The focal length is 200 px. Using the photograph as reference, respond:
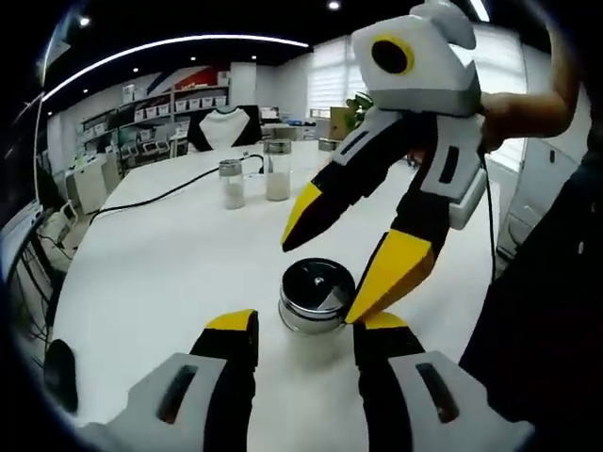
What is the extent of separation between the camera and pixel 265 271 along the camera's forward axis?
0.233m

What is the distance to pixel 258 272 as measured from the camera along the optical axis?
23.0cm

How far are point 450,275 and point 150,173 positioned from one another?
0.964 meters

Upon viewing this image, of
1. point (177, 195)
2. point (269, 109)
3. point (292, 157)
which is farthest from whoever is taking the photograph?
point (269, 109)

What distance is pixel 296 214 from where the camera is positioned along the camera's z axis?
0.132m

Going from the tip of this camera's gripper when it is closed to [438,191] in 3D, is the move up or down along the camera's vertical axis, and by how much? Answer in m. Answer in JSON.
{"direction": "up", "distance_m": 0.065}

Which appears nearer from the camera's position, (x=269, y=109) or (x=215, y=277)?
(x=215, y=277)

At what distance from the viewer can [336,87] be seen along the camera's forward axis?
301.4cm

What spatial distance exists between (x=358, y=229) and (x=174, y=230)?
320 millimetres

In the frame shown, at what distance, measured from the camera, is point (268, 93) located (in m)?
4.395

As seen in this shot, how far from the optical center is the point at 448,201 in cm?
6.9

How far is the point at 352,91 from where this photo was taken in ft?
9.061

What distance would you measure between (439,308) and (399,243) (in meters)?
0.187

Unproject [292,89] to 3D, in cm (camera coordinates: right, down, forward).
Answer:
(-38.9, -333.9, 410.4)

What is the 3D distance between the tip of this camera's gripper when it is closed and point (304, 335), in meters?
0.065

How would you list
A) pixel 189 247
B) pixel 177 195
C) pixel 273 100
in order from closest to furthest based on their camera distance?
pixel 189 247 < pixel 177 195 < pixel 273 100

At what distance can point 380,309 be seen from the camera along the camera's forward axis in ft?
0.253

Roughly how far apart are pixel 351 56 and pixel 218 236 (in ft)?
12.262

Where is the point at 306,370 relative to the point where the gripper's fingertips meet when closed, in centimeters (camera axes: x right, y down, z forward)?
(0.1, 7.1, 0.8)

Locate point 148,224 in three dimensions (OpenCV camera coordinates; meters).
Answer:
(-0.311, 0.000, 0.294)

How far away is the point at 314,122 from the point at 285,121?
1.832ft

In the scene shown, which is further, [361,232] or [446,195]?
[361,232]

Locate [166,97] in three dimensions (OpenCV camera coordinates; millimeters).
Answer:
(-3299, -2951, 2994)

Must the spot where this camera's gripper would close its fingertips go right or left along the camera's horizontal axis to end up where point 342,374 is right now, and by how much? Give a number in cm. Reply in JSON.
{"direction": "right", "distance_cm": 3.1}

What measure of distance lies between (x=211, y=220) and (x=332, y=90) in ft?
12.607

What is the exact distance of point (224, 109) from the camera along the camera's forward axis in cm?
101.9
